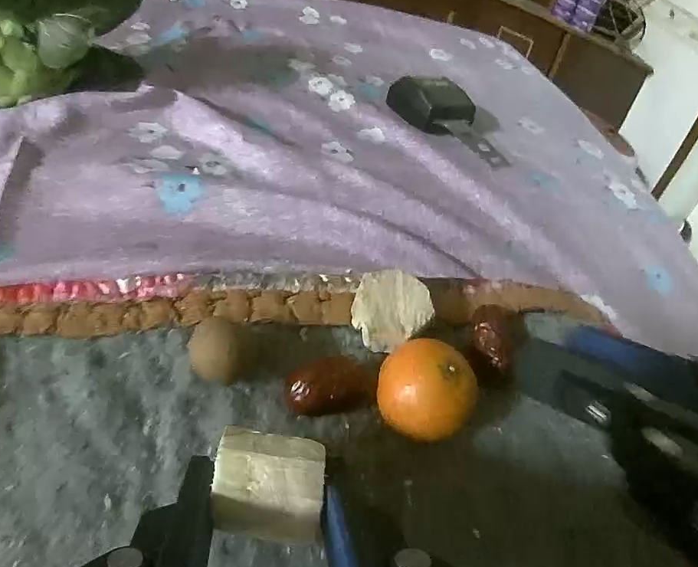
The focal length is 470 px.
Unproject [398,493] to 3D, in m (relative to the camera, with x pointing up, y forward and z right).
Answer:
(-0.065, 0.138, 0.017)

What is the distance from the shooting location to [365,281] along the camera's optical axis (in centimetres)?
16.2

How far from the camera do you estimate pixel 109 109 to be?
24.5 centimetres

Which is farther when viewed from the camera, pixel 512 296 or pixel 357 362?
pixel 512 296

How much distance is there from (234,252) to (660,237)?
0.306 metres

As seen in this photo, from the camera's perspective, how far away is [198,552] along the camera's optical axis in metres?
0.074

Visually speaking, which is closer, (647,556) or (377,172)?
(647,556)

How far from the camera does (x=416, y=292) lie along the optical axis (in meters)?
0.165

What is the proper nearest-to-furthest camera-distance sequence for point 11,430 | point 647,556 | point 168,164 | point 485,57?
point 11,430, point 647,556, point 168,164, point 485,57

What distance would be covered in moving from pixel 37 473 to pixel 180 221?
119mm

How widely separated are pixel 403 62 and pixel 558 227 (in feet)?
0.727

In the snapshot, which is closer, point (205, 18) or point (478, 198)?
point (478, 198)

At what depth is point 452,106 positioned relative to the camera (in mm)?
301

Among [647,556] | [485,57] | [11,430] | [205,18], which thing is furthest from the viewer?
[485,57]

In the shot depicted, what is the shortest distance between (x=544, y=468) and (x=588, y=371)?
0.049 m

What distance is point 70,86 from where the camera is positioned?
0.261m

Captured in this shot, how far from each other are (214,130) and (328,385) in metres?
0.168

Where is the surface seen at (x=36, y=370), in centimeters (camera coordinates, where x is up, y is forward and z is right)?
(-2.6, 13.0, -10.3)

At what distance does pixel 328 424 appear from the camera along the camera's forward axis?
147 mm

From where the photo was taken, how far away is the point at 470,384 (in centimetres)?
14.4

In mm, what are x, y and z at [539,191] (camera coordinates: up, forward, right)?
(63, 292, 126)

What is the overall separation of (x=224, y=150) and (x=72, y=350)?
0.141 metres

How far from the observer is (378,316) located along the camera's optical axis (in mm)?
157
